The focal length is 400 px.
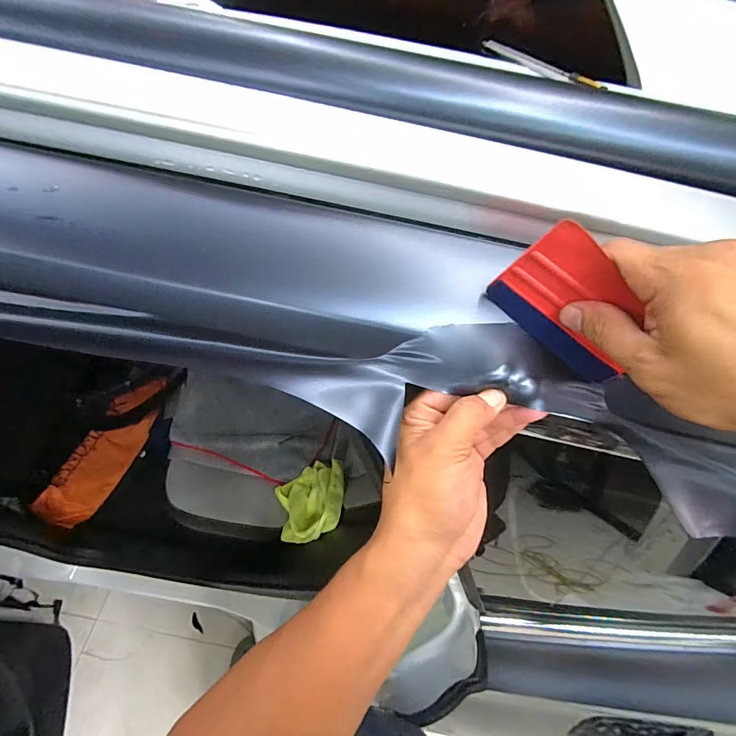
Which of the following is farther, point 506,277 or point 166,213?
point 166,213

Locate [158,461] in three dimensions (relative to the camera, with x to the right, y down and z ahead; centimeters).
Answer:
(-72.6, 32.3, 139.4)

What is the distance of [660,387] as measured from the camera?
194 mm

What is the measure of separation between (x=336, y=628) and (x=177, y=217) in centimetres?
40.4

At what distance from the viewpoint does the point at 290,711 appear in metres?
0.230

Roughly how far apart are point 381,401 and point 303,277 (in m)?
0.307

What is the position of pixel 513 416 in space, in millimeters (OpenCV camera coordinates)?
(96, 32, 266)

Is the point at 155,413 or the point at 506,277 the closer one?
the point at 506,277

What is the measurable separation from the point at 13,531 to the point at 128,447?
1.323 feet

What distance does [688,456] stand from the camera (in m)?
0.291

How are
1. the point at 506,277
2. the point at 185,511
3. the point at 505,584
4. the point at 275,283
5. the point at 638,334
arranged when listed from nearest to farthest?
the point at 638,334, the point at 506,277, the point at 275,283, the point at 185,511, the point at 505,584

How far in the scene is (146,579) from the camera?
4.150 ft

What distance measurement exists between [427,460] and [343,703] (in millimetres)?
151

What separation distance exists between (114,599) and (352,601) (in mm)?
1753

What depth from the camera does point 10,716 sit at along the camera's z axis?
85.0 centimetres

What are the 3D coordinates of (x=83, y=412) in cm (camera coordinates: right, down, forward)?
(-102.9, 16.0, 145.6)

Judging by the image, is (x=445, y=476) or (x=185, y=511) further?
(x=185, y=511)

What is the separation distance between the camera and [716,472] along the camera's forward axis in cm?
29.1

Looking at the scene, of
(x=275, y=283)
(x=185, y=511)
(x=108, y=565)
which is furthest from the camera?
(x=108, y=565)

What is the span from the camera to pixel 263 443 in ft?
3.841

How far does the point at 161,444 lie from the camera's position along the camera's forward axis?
55.93 inches

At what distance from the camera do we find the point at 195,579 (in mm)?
1304

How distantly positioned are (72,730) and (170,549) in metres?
0.763
